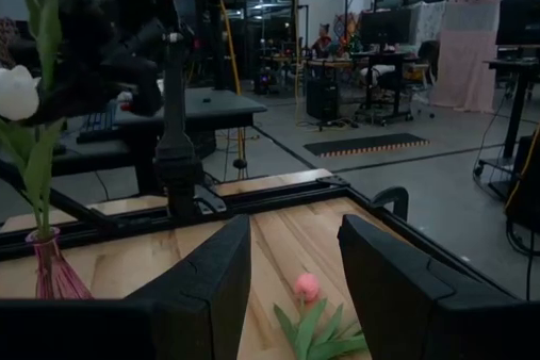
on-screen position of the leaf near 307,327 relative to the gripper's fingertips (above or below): Below
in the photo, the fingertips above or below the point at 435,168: Below
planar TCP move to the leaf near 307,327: 39 mm to the right, 272 mm down
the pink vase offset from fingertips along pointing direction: 229 mm
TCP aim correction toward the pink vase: 249 mm to the left, 209 mm down
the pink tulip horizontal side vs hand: Right
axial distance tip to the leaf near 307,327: 230 mm
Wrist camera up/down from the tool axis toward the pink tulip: Down
